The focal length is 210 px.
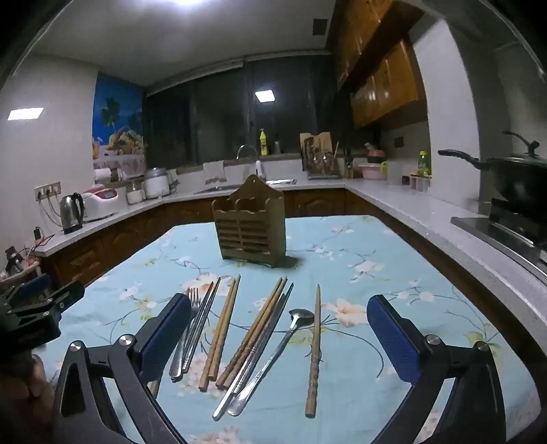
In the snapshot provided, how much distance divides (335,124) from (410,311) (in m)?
2.057

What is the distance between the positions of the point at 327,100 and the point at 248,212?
2005mm

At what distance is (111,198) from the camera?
3.541ft

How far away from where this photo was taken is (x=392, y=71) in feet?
2.524

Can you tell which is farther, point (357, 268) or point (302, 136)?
point (302, 136)

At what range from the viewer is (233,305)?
1.019 ft

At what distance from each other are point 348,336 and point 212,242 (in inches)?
18.76

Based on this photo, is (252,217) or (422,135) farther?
(422,135)

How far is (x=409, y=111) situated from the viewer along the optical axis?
0.887m

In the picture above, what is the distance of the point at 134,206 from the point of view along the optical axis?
59.55 inches

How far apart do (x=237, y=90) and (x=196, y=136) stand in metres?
0.693

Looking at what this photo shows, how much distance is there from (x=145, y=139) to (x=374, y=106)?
2.510 m

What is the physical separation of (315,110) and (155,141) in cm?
190.9

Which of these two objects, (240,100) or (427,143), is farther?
(240,100)

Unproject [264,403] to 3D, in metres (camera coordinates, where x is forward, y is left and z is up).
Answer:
(0.151, 0.013, -0.160)

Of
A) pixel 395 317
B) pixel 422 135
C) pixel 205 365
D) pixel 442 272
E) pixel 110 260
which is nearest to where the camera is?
pixel 395 317

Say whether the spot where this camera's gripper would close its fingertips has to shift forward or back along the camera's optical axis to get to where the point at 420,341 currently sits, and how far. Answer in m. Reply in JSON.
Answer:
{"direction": "back", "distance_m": 0.069}

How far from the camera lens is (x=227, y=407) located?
0.145m

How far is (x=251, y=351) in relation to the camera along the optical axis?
0.713 ft

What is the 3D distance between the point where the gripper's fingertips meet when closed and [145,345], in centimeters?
8.6

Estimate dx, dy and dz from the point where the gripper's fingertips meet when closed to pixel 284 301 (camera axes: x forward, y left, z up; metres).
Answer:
(0.183, -0.010, -0.067)

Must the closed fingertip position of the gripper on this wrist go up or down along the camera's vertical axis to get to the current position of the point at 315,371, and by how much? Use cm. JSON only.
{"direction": "down", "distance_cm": 10.7}

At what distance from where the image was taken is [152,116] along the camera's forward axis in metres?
1.993

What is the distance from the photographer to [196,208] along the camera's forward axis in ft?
5.087

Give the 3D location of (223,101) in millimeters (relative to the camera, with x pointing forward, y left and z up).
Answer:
(1926, 604, 1466)

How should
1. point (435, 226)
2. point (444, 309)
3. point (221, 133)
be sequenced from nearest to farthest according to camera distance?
point (444, 309) < point (435, 226) < point (221, 133)

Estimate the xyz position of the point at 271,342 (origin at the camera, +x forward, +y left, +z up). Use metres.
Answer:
(0.233, 0.008, -0.131)
